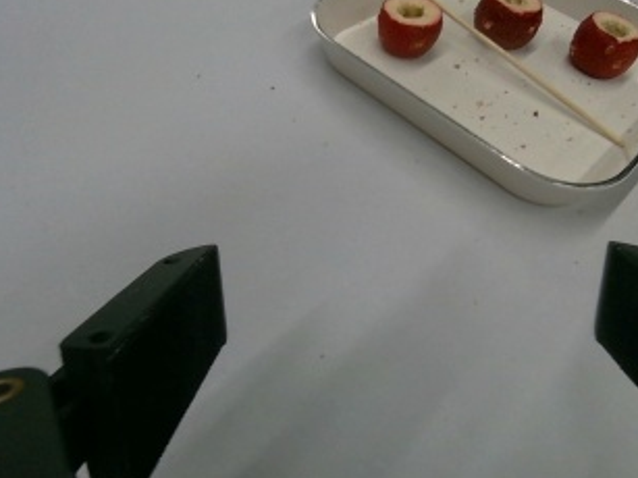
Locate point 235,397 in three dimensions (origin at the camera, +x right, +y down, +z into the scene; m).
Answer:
(-0.022, 0.042, 0.123)

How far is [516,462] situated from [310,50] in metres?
0.185

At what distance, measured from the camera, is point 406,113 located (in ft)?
0.589

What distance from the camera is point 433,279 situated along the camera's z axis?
14.3 cm

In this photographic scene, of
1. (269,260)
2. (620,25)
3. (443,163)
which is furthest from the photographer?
(620,25)

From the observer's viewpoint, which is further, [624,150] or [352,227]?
[624,150]

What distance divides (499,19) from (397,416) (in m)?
0.181

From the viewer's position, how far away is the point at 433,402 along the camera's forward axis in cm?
12.1

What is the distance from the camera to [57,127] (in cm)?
17.9

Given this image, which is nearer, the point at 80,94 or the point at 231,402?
the point at 231,402

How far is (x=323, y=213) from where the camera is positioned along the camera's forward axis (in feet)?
0.518

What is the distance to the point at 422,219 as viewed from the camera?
157 millimetres

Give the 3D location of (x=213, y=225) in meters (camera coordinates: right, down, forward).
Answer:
(-0.035, -0.004, 0.154)

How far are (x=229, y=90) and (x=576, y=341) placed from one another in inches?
6.38

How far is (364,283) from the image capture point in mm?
142

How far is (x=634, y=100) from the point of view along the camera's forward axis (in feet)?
0.643

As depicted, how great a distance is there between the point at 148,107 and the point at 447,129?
11.8 cm

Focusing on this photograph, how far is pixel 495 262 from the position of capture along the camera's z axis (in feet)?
0.483

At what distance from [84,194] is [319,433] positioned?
0.112 m

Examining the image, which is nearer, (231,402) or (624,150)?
(231,402)

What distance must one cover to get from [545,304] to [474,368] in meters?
0.034

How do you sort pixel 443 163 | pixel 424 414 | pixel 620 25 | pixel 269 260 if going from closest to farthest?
pixel 424 414
pixel 269 260
pixel 443 163
pixel 620 25

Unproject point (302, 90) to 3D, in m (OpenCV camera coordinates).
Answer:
(-0.007, -0.064, 0.195)
